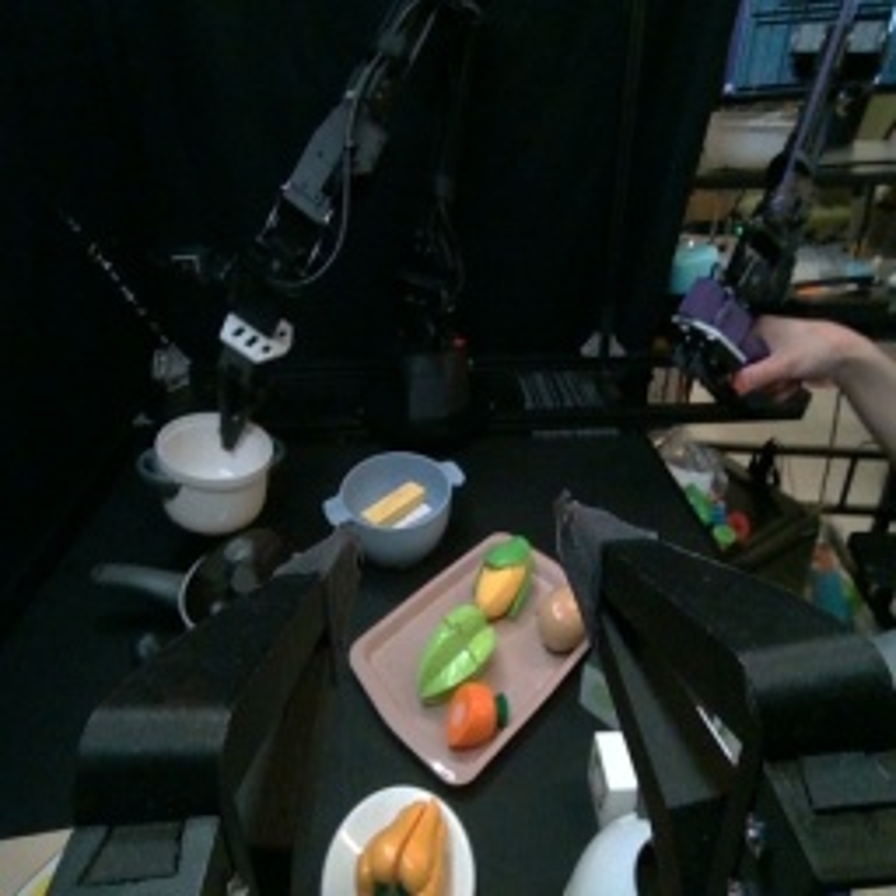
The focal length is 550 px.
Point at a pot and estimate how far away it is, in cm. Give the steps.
Location: (204, 488)
Endpoints: (149, 449), (264, 493)
Size in pixels = √((264 − 149)² + (493 − 449)²) = 123 px
Real size ≈ 12.3 cm
Distance from the camera = focal length × real size / size in pixels = 550 × 12.3 / 123 = 55.0 cm
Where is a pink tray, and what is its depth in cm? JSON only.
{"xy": [383, 659], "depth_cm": 48.4}
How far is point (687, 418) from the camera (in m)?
0.792
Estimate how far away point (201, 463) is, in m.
0.614
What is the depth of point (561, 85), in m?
0.779
